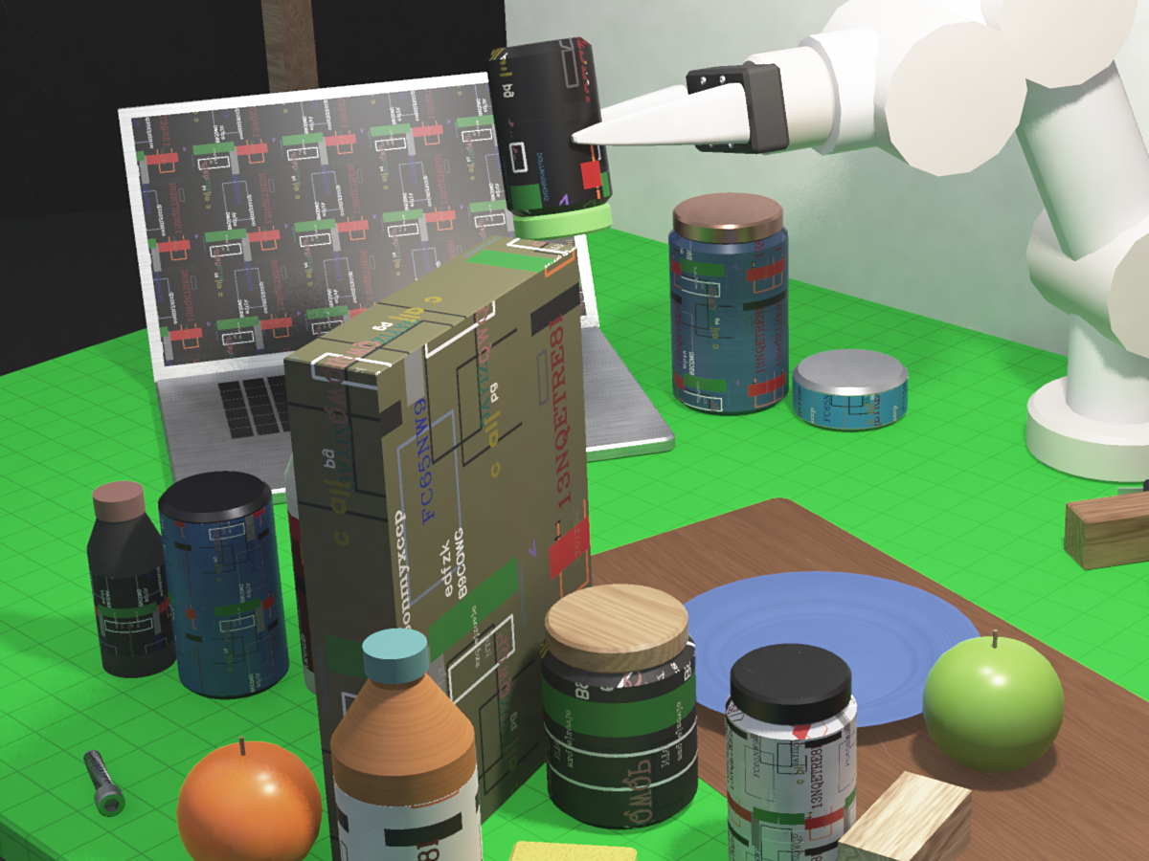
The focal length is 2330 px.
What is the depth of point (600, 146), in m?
1.403
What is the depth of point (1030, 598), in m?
1.448
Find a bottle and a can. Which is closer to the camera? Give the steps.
Bottle: pixel (129, 584), depth ≈ 137.7 cm
Can: pixel (850, 390), depth ≈ 168.0 cm
Compare the depths: 137.7 < 168.0
Closer to the camera: bottle
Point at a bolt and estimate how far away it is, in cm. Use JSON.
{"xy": [103, 785], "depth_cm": 126.1}
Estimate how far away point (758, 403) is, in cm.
172.5
